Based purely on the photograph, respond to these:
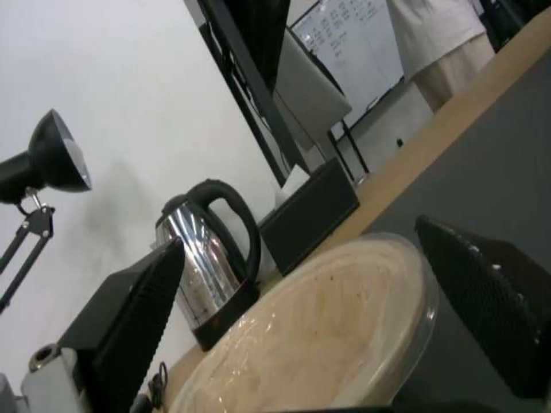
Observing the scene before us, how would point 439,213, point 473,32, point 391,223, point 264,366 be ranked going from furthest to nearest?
point 473,32 → point 391,223 → point 439,213 → point 264,366

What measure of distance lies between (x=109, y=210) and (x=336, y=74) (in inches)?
90.74

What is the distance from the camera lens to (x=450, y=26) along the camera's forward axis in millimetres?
1114

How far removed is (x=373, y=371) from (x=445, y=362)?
0.106 m

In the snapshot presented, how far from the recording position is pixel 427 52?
1187 millimetres

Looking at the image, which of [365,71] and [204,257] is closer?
[204,257]

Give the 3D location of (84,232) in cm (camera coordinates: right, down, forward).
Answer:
(-46.5, 4.1, 67.4)

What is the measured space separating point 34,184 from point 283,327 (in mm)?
498

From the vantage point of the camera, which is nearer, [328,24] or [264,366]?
[264,366]

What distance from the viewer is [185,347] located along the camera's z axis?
69.1 cm

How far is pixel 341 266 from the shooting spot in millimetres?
210

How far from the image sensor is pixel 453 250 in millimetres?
98

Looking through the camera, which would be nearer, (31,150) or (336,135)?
(31,150)

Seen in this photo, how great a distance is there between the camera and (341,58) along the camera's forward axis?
254.8 cm

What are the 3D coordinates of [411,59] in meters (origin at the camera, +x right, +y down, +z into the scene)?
(0.620, -0.515, 1.270)

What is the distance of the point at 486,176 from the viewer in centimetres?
31.4

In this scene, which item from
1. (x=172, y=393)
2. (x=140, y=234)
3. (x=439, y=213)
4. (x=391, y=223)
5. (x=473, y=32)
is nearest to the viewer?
(x=439, y=213)

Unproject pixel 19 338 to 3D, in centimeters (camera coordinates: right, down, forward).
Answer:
(-61.4, 23.1, 66.3)

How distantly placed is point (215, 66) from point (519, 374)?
72.3 cm

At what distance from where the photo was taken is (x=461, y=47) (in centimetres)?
112.3

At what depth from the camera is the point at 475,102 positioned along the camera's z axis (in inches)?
22.61

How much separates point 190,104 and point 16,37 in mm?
416
